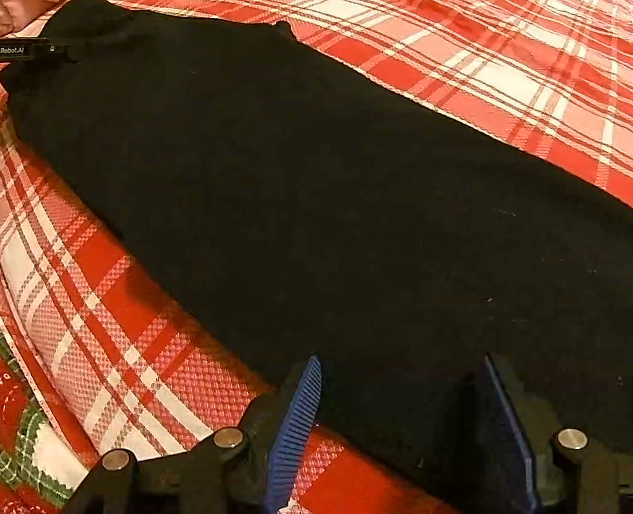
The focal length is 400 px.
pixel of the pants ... x=393, y=214
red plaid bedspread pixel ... x=586, y=73
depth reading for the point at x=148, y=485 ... 0.068 m
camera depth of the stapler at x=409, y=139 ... Not visible
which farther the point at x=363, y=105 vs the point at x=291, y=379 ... The point at x=363, y=105
